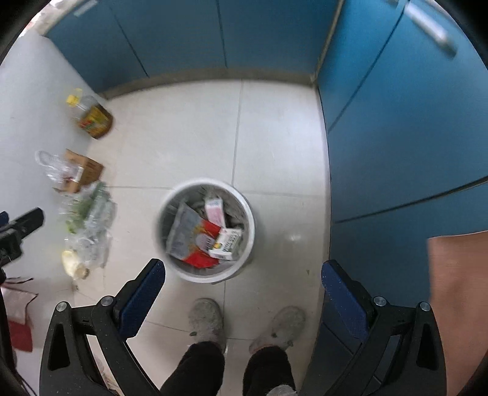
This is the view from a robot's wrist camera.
Relative to the pink carton at 214,210, the red-and-grey packet at 195,240 is, in the camera's directions, 5.0 cm left, 7.9 cm down and 2.3 cm back.
As the camera sees it, getting the white bin at 248,213 to the small white box at 227,242 takes a move of 5.4 cm left, 8.0 cm down and 8.6 cm forward.
